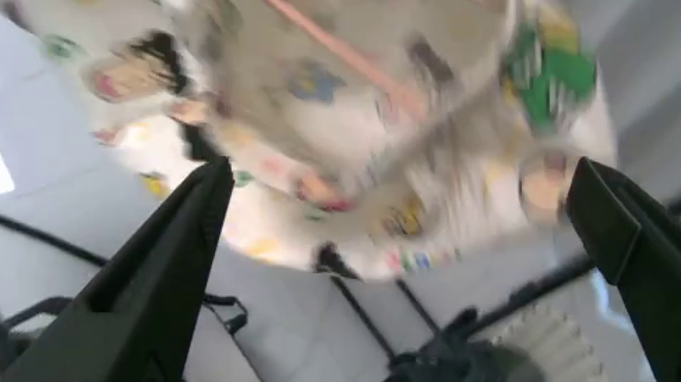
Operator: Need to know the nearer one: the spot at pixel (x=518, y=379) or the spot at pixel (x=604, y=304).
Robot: spot at pixel (x=518, y=379)
